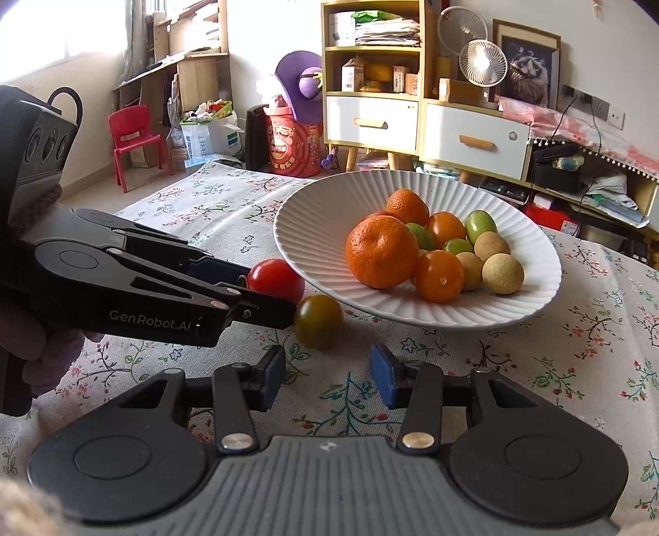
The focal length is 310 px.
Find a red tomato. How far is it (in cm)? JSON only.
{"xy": [273, 278], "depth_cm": 17.6}
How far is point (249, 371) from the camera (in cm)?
9.8
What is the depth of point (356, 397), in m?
0.141
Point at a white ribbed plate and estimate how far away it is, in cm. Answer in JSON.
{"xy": [314, 222], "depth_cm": 22.5}
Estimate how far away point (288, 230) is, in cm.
19.8
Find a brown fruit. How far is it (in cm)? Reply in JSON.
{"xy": [488, 244], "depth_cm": 18.4}
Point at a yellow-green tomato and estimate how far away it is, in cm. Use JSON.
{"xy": [319, 315], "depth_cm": 16.3}
